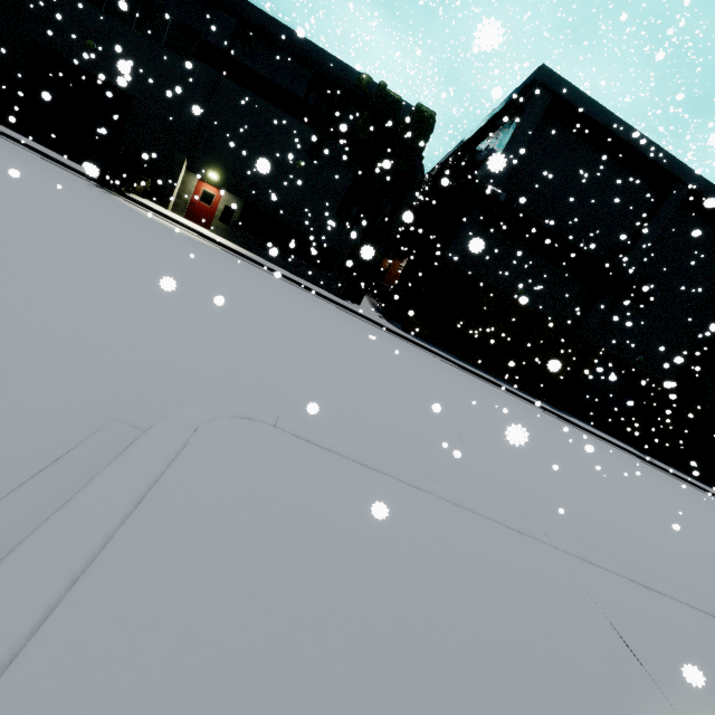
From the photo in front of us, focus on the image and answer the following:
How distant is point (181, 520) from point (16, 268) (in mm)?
5526

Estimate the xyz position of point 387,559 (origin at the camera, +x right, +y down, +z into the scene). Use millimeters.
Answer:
(266, 1814, 3217)

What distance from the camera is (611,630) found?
12.8 ft

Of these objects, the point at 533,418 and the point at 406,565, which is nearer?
the point at 406,565

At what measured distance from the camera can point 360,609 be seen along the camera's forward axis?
261 centimetres

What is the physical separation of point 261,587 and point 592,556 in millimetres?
5276

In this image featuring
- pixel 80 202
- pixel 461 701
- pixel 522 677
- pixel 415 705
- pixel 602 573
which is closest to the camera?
pixel 415 705

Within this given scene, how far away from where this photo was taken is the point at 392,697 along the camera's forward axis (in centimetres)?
217

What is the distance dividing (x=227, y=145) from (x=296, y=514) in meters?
21.7

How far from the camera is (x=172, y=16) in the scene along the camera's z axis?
17766 millimetres

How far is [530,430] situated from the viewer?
13.9 meters

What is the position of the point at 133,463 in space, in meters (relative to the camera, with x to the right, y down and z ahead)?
(-1.74, 0.82, 2.77)

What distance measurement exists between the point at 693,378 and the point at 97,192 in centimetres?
3701

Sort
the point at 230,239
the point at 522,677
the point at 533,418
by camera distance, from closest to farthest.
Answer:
the point at 522,677, the point at 533,418, the point at 230,239

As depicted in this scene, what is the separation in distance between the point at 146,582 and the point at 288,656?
0.94m

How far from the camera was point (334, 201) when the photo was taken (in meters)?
20.4

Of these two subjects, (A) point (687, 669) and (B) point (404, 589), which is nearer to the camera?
(A) point (687, 669)

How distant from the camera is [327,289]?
855 inches

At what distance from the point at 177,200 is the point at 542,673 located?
2355 cm

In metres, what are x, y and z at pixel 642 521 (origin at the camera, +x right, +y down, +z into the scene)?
(7.85, 4.50, 9.84)

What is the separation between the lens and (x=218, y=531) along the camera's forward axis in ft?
8.65

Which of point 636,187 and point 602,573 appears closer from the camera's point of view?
point 602,573

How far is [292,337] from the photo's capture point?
9469 millimetres
